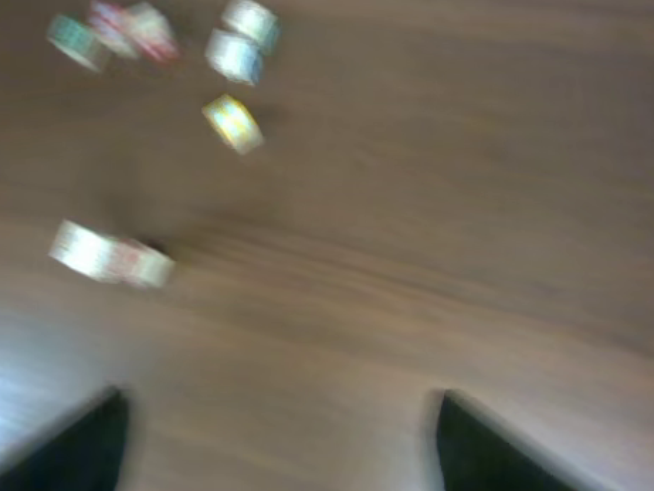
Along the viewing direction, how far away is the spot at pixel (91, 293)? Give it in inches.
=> 17.3 in
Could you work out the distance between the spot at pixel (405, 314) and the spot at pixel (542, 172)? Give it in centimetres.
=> 18.4 cm
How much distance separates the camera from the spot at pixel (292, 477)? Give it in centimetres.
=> 41.1 cm
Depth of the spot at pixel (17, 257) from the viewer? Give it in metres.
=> 0.446 m
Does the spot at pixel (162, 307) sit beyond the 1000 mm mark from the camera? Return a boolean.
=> False
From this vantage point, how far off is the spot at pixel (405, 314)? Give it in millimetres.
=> 431 mm
